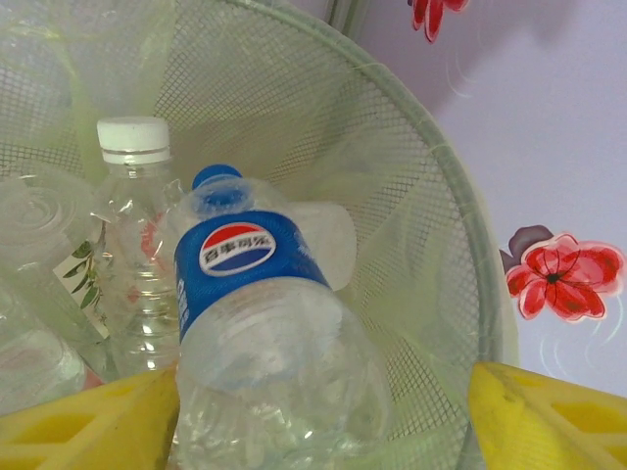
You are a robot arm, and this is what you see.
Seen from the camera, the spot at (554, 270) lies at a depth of 316 mm.
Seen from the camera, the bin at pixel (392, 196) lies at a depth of 178 mm.
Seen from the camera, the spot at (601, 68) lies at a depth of 237 mm.
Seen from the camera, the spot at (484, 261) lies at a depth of 139 mm.
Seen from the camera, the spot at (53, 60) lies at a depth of 163 mm.
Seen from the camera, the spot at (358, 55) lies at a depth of 168 mm.
